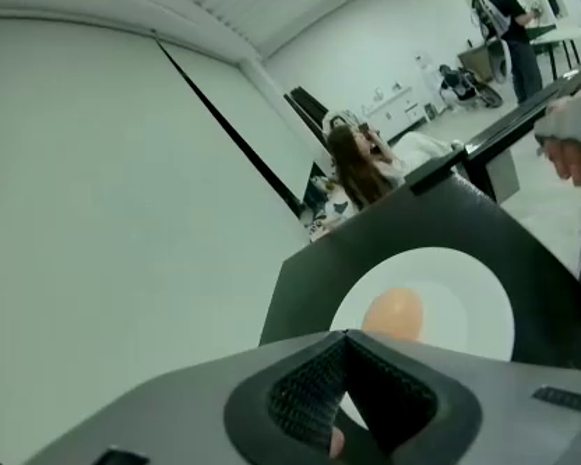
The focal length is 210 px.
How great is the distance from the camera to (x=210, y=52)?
2.060 meters

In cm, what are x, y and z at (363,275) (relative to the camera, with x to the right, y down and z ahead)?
(8.4, 5.2, 23.4)

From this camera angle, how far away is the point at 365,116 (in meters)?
3.575

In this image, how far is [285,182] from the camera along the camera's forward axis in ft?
6.293

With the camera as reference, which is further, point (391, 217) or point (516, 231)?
point (391, 217)

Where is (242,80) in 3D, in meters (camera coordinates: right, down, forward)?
(-0.750, -2.035, 2.558)

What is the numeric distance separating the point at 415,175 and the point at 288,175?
73.33 inches

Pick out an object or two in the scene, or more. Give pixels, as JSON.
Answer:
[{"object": "plate", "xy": [465, 307]}]

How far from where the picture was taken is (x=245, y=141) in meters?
1.660

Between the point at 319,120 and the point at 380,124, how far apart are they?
4.502ft

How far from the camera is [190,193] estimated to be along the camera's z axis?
968mm

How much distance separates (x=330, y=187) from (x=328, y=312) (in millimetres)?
2569

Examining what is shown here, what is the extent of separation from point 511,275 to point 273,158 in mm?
2022

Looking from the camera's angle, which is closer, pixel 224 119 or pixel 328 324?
pixel 328 324

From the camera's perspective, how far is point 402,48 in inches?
109.77

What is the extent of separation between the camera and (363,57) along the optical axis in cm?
306.3

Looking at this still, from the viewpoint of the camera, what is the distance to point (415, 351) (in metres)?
0.070

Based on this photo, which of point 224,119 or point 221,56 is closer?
point 224,119
